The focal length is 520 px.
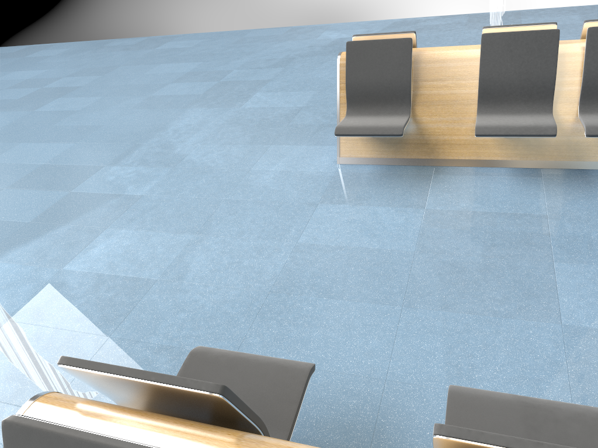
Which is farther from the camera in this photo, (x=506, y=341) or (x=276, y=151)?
(x=276, y=151)

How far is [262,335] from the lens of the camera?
2.62 metres

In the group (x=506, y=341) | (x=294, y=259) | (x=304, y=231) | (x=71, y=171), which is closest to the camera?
(x=506, y=341)

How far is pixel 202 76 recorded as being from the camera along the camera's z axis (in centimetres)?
703

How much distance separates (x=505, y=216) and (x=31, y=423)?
284 cm

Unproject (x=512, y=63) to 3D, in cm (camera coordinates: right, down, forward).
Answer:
(146, -110, 355)

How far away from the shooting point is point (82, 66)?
8605 millimetres

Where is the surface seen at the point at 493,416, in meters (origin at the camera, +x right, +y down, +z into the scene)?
(0.60, 0.60, 1.60)

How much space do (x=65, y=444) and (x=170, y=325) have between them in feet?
5.37

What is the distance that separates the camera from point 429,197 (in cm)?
355

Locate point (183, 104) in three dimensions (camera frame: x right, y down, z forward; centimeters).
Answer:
(-136, -141, 610)

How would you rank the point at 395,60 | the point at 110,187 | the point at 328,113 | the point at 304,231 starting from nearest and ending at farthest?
the point at 304,231
the point at 395,60
the point at 110,187
the point at 328,113

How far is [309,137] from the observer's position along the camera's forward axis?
4.72 metres

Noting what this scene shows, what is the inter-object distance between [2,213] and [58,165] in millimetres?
879

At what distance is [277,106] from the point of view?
5.58 metres

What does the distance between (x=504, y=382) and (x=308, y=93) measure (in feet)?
14.1

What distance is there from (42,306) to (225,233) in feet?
3.90

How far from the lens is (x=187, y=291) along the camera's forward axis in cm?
301

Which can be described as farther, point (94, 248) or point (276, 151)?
point (276, 151)

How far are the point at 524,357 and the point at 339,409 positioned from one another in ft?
2.81

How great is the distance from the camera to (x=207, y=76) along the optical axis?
7001mm

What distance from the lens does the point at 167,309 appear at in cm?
289

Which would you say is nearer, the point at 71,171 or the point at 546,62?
the point at 546,62
